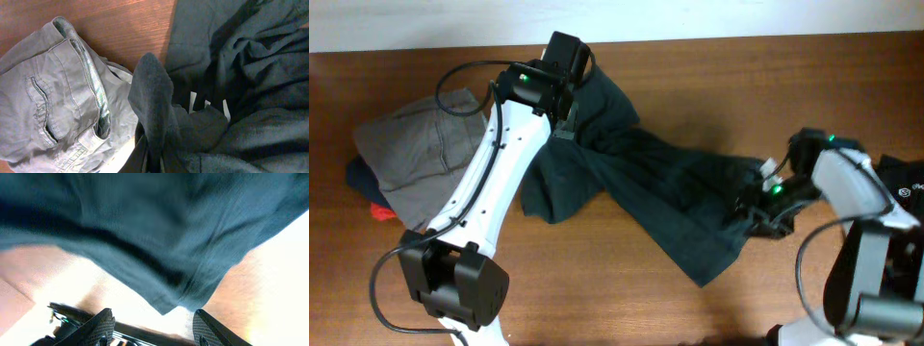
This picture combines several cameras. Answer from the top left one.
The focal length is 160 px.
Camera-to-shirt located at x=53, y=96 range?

Seen from the camera, the shirt located at x=53, y=96 lies at a depth of 10.1 inches.

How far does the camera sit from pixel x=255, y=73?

Looking through the camera, pixel x=255, y=73 is about 9.2 inches away.

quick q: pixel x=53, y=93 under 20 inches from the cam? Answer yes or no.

Yes.

